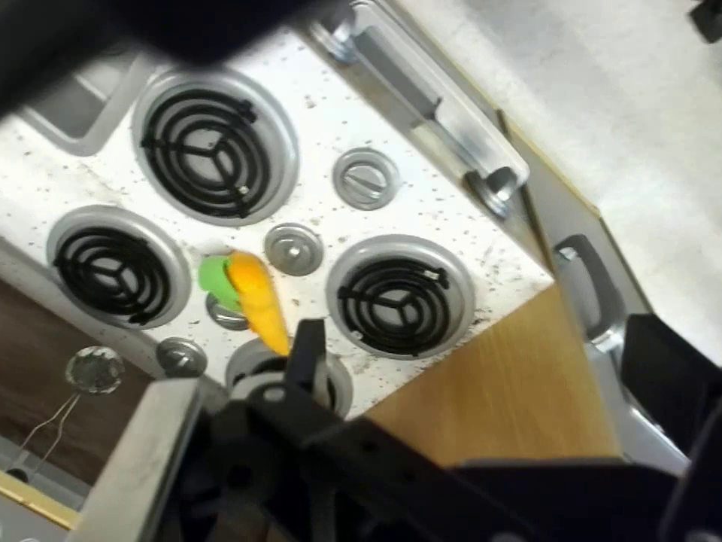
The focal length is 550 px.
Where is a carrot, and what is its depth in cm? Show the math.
Position in the image: (257, 301)
Opposite edges: (237, 315), (271, 276)
Apparent size = sqrt((271 - 237)**2 + (315 - 276)**2) = 52 px
Actual size ~ 4.7 cm
Distance from the camera = focal length * actual size / apparent size = 550 * 4.7 / 52 = 49.7 cm
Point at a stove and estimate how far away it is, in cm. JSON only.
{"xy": [421, 203], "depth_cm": 44.8}
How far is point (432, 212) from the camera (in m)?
0.45
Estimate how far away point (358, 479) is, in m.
0.08
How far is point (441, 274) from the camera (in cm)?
46.9
